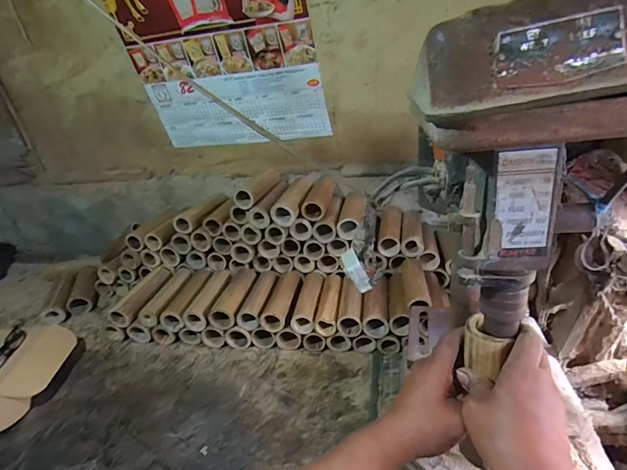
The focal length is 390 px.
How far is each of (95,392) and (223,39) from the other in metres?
0.802

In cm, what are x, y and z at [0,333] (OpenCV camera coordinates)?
(-73.5, 23.3, 96.7)

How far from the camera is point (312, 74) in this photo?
35.43 inches

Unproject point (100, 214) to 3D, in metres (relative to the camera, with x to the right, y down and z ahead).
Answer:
(-0.676, -0.065, 1.289)

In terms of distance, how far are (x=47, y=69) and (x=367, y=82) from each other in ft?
2.796

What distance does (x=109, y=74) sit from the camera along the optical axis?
3.406ft

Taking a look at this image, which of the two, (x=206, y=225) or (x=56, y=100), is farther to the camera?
(x=56, y=100)

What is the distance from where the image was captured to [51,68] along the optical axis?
104.7cm

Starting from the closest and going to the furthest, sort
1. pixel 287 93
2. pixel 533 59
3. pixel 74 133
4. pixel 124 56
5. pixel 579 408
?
pixel 533 59 < pixel 579 408 < pixel 287 93 < pixel 124 56 < pixel 74 133

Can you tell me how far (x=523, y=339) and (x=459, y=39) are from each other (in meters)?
0.267

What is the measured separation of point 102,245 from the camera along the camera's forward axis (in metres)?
1.384

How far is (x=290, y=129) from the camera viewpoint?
1.012 m

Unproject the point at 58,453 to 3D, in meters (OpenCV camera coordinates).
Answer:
(-0.447, 0.385, 0.715)

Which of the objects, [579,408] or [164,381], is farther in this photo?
[164,381]

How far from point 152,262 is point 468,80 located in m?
1.003

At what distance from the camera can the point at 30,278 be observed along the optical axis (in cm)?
127.4

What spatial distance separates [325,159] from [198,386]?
63.4 cm

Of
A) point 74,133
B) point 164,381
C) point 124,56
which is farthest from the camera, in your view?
point 74,133

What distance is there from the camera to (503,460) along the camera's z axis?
300mm

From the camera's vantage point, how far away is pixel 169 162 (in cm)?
120.0

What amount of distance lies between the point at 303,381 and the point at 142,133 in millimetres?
829

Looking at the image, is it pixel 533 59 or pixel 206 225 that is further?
pixel 206 225

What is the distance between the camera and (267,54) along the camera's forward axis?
2.923 feet
